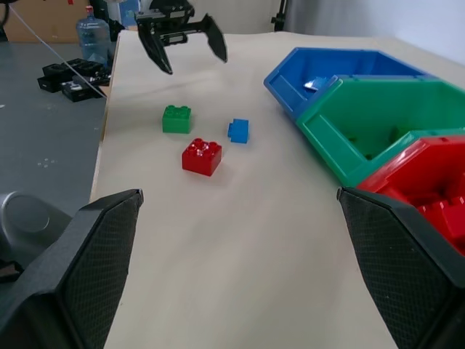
Is the red block located at <202, 155> narrow enough for the fingers, given they open to 9 centimetres?
(A) Yes
(B) No
Answer:
A
Is the blue block located at <237, 130> narrow enough to fit between gripper fingers that open to 0.9 centimetres?
(A) No
(B) Yes
Answer:
A
